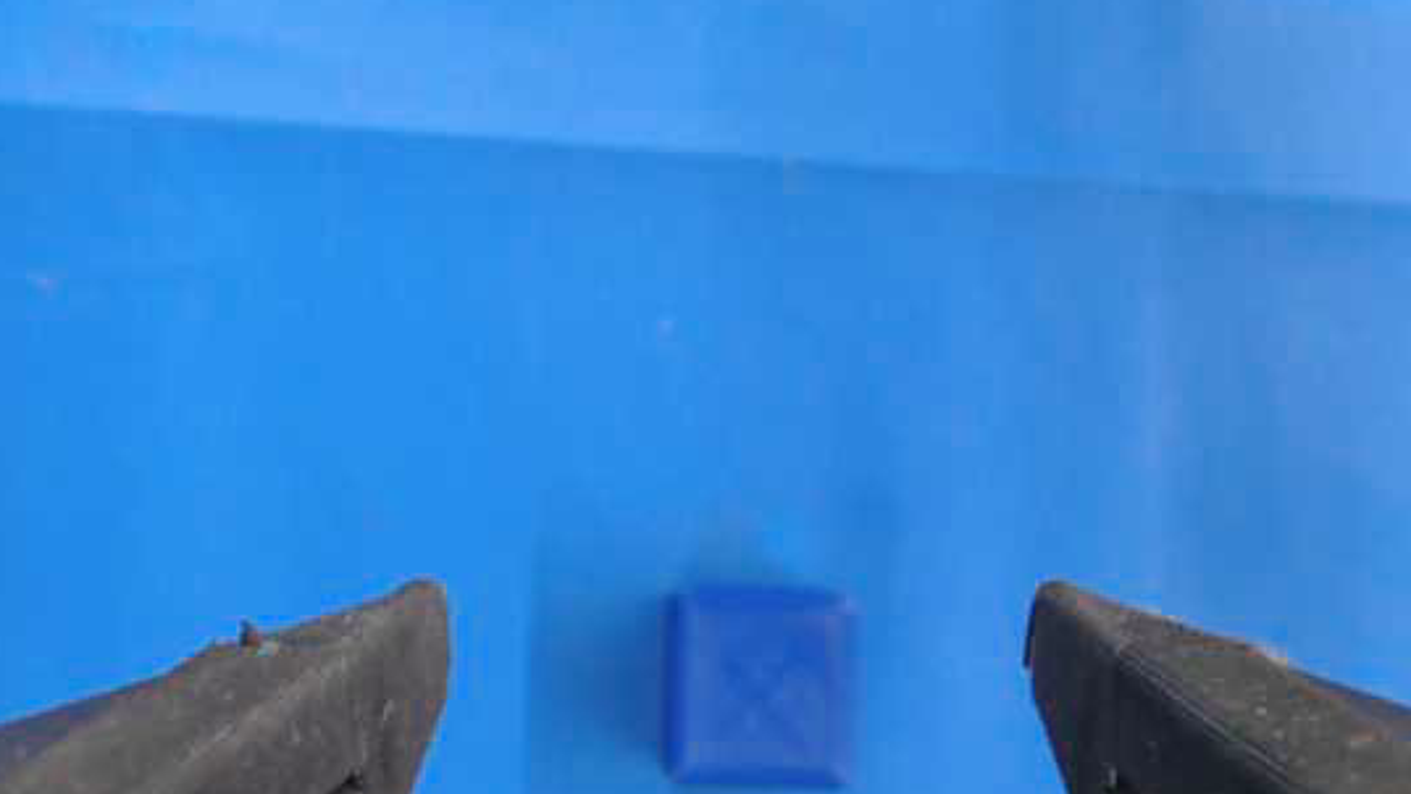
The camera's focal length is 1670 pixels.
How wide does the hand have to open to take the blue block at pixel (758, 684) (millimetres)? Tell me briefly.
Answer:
Approximately 38 mm.
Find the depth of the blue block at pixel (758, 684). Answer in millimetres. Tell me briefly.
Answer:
That's 327 mm.
